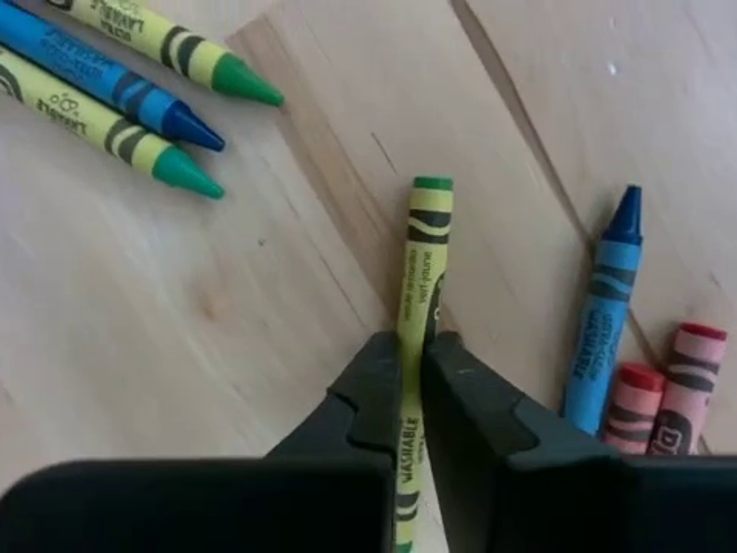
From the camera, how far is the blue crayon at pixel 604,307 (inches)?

about 4.0 in

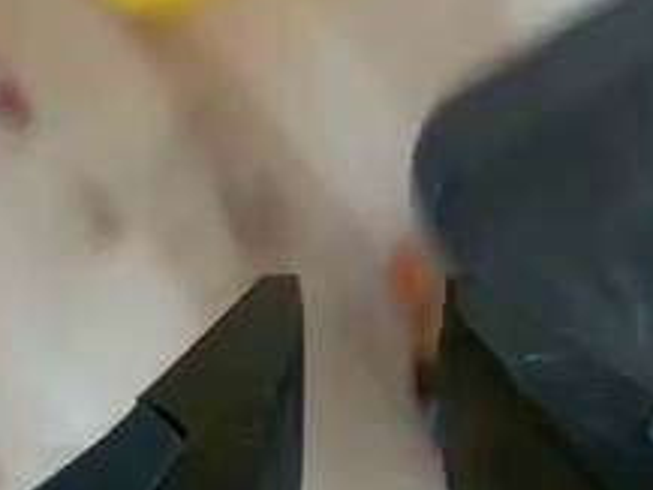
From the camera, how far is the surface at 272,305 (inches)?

about 3.8 in

